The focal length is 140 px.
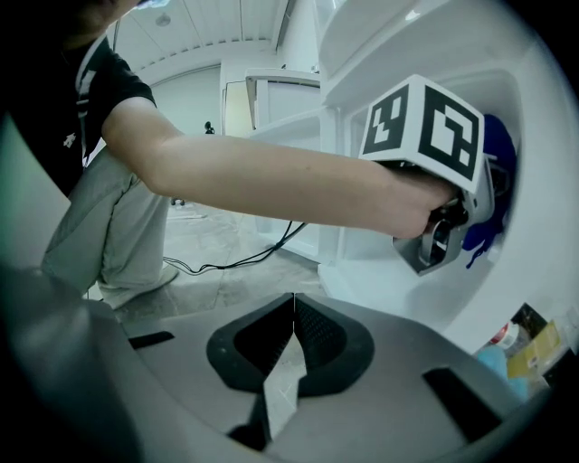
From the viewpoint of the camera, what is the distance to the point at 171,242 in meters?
0.603

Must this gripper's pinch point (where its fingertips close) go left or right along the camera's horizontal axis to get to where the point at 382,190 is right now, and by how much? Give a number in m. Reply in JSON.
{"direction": "right", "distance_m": 0.074}

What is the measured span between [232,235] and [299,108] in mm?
761

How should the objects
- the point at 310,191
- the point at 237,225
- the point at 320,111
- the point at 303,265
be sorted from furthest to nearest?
the point at 237,225, the point at 303,265, the point at 320,111, the point at 310,191

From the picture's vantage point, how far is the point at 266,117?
22.10 inches

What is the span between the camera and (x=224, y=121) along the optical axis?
75.15 inches

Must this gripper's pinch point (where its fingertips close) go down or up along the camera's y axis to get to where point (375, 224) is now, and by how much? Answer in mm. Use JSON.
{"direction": "up", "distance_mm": 57}

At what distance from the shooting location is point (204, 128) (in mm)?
1932

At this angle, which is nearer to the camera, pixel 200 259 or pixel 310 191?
pixel 310 191

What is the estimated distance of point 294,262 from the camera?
1.402ft

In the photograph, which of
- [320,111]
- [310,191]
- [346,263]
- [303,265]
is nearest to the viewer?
[310,191]

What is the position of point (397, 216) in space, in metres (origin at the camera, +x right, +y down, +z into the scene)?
(0.084, -0.010, 0.091)

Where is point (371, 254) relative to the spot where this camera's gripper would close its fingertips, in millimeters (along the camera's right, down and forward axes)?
(193, 6, 179)

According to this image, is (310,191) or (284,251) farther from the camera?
(284,251)

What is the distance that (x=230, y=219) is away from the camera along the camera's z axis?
90.5cm

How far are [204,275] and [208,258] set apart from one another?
0.108 meters

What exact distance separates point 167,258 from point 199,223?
0.461 meters

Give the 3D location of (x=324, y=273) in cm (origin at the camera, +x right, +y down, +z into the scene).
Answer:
(8.0, 10.6, 31.1)

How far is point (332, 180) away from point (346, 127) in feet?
0.640

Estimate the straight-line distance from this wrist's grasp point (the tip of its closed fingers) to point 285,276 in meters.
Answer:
0.278

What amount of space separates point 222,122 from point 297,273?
2.850m

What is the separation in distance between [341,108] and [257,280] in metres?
0.444

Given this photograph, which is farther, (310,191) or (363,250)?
(363,250)

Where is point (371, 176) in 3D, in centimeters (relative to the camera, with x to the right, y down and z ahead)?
(5.9, -3.8, 8.8)

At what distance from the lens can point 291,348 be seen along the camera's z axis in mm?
201

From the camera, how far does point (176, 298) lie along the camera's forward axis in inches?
11.17

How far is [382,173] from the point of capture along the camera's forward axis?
0.285 feet
